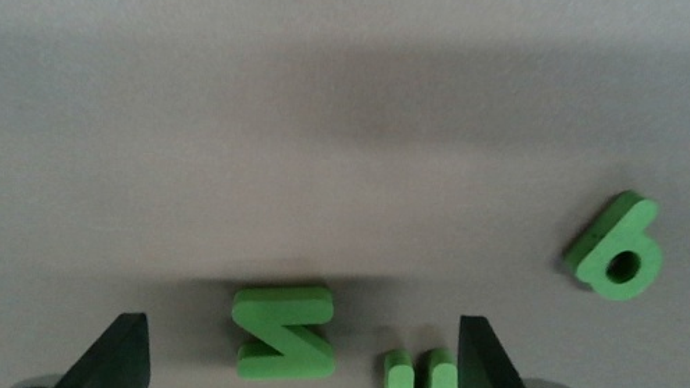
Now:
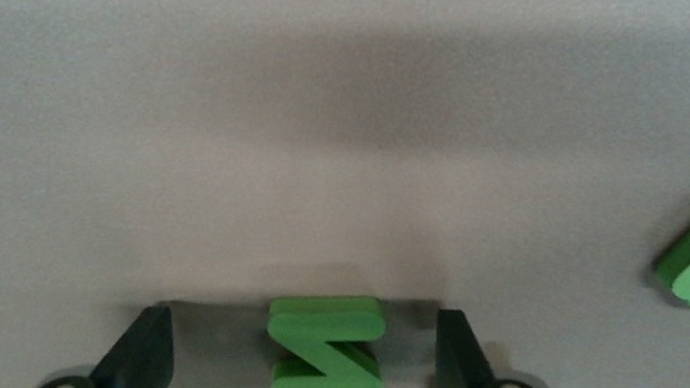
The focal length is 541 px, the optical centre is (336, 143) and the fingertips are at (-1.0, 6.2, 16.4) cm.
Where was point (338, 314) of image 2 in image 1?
[294, 302]
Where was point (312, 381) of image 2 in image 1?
[272, 361]
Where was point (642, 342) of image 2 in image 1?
[556, 321]
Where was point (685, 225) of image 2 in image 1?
[587, 220]
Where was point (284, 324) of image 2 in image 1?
[246, 311]
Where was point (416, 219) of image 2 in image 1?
[359, 215]
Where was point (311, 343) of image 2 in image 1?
[270, 327]
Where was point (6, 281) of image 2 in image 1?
[2, 279]
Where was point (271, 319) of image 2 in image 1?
[235, 306]
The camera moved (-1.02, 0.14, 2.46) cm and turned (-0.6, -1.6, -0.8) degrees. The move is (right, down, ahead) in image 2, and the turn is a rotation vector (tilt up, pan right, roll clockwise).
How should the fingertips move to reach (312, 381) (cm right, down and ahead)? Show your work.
In image 1: (272, 361)
Lens distortion: small
With the camera's turn undone = (272, 361) rotated by (0.6, 1.6, 0.8) degrees = (285, 353)
Parallax in y = 353 - 381 = -28 px
Pixels from centre = 353 - 143 = 210 px
Depth = (focal length * move down - pixels from centre * move ahead) / parallax = (541 * 0.14 - 210 * 2.46) / (-28) = (75.74 - 516.6) / (-28) = -440.86 / (-28) = 15.7 cm
Right of the camera = (x - centre x) * depth / focal length = (312 - 336) * 15.7 / 541 = -0.7 cm
Down from the camera = (y - centre y) * depth / focal length = (381 - 143) * 15.7 / 541 = 6.9 cm
From the fingertips = (right, down, depth) - fingertips = (-0.7, 6.9, 15.7) - (-1.0, 6.2, 16.4) = (0.3, 0.7, -0.7) cm
Would closing now pinch that exact spot? yes
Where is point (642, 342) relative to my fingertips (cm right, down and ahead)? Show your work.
In image 1: (556, 321)
Lens distortion: small
With the camera's turn undone = (556, 321) rotated by (0.6, 1.6, 0.8) degrees = (571, 320)
Parallax in x = 571 - 642 = -71 px
Pixels from centre = 571 - 336 = 235 px
Depth = (focal length * move right - pixels from centre * move ahead) / parallax = (541 * (-1.02) - 235 * 2.46) / (-71) = (-551.82 - 578.1) / (-71) = -1129.92 / (-71) = 15.9 cm
Right of the camera = (x - centre x) * depth / focal length = (642 - 336) * 15.9 / 541 = 9.0 cm
Down from the camera = (y - centre y) * depth / focal length = (342 - 143) * 15.9 / 541 = 5.8 cm
From the fingertips = (right, down, depth) - fingertips = (9.0, 5.8, 15.9) - (-1.0, 6.2, 16.4) = (10.0, -0.4, -0.5) cm
Would closing now pinch that exact spot? no
